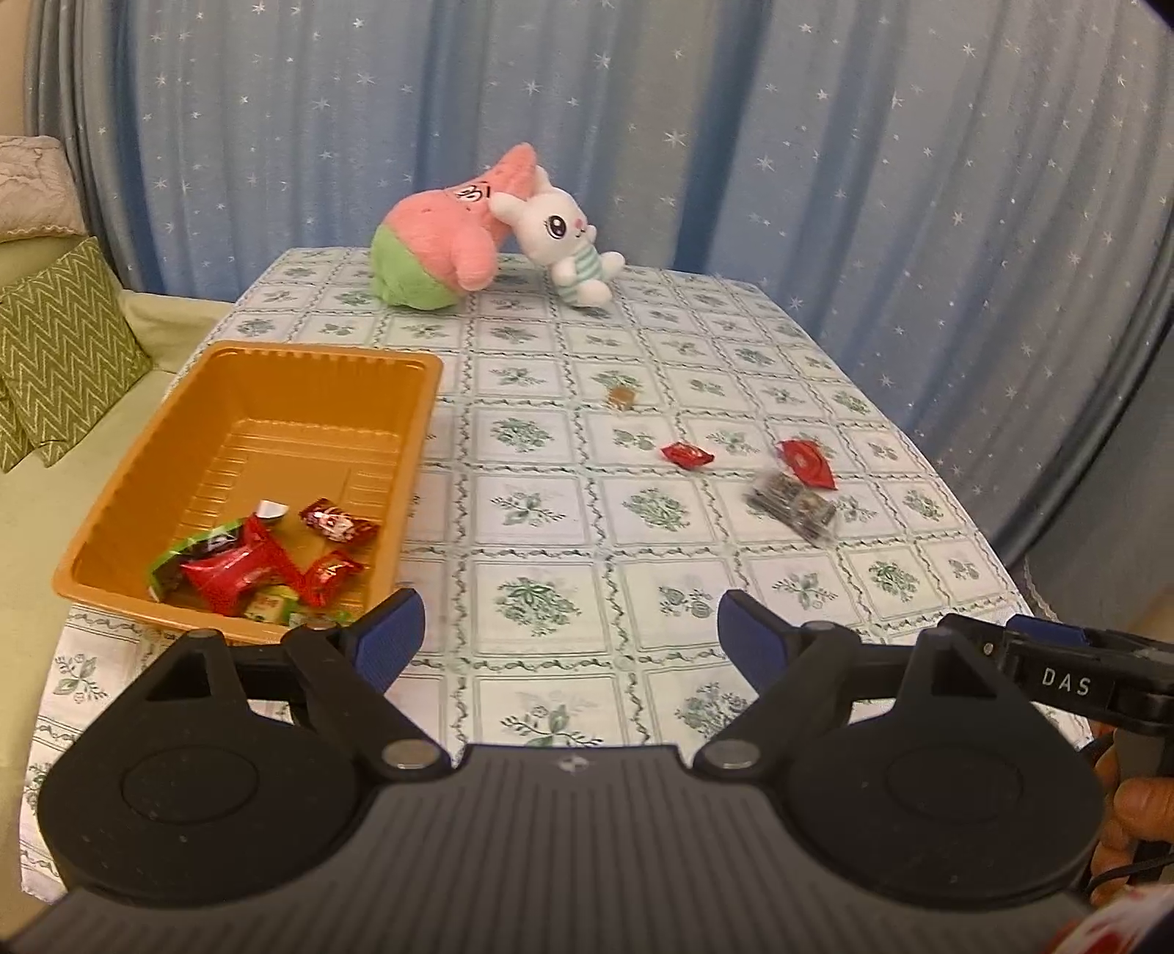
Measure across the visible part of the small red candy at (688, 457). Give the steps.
True size ≈ 4.4 cm
Edges: (661, 448), (708, 464)
Size in pixels = √((708 - 661)² + (464 - 448)²) = 50 px
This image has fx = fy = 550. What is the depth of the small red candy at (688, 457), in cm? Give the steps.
Distance from the camera = focal length · true size / size in pixels = 550 · 4.4 / 50 = 48.4 cm
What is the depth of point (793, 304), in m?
0.995
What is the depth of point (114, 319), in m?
0.869
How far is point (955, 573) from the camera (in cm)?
42.0
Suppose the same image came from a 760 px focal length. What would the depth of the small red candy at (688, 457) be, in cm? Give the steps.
Distance from the camera = focal length · true size / size in pixels = 760 · 4.4 / 50 = 66.9 cm
